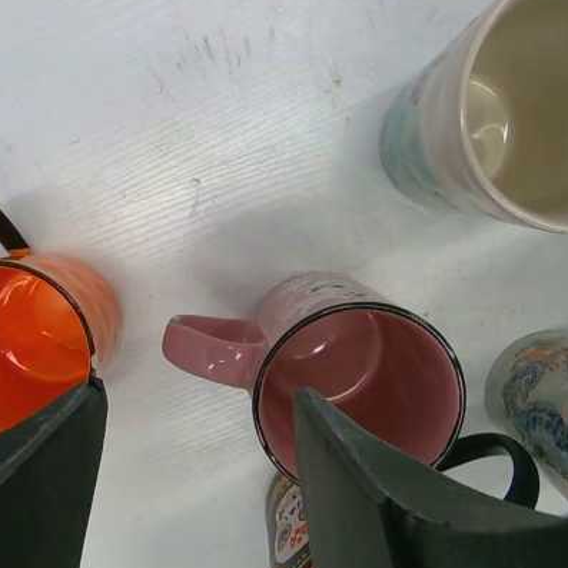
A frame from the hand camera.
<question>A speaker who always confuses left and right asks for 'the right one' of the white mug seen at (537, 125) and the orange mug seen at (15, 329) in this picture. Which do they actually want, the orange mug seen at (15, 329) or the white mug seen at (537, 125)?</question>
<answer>The orange mug.</answer>
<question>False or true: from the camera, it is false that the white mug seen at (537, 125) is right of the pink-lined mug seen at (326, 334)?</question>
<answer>False.</answer>
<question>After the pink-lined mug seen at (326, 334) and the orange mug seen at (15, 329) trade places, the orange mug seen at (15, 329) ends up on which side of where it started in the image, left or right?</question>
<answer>Right.</answer>
